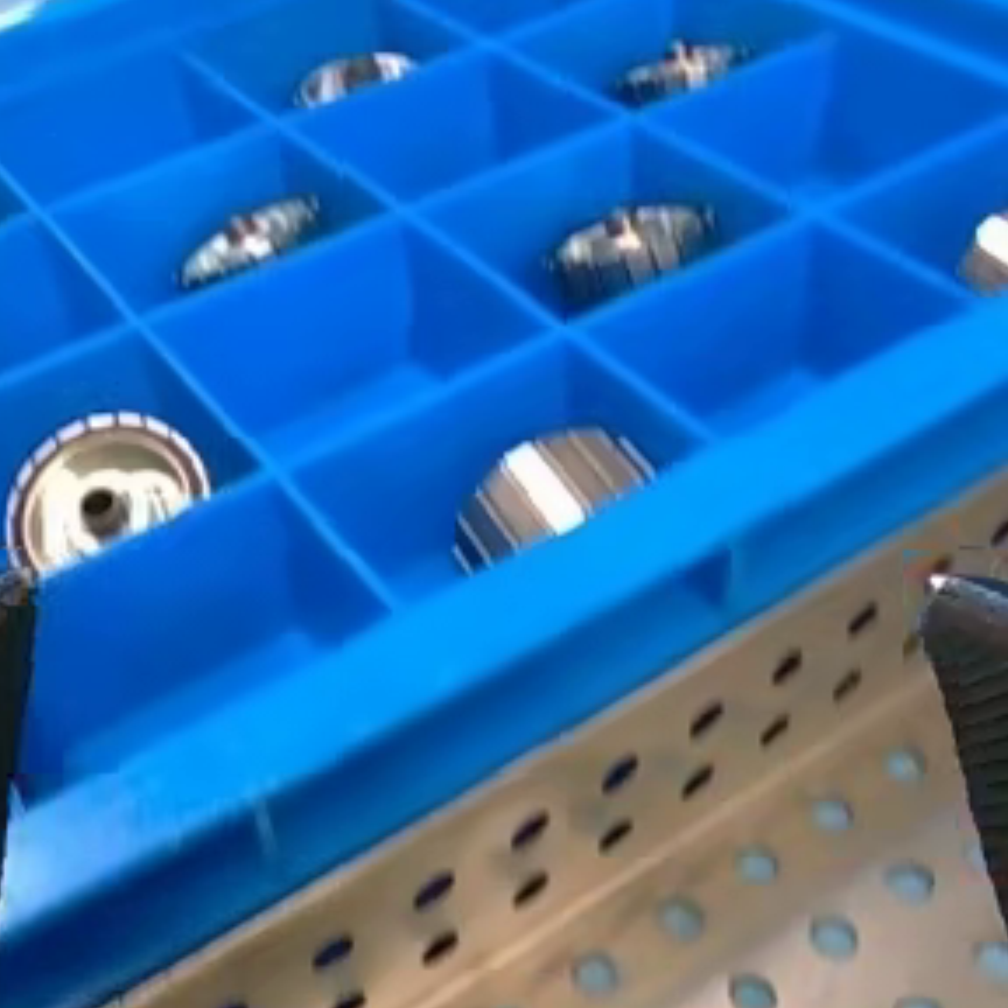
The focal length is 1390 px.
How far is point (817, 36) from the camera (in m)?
0.283
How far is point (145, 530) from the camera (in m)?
0.201
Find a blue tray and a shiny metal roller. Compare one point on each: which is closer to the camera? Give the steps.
Blue tray: at (222, 736), depth ~ 15.1 cm
Shiny metal roller: at (547, 484), depth ~ 20.5 cm
Depths: 15.1 < 20.5
Closer: blue tray
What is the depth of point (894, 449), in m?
0.173
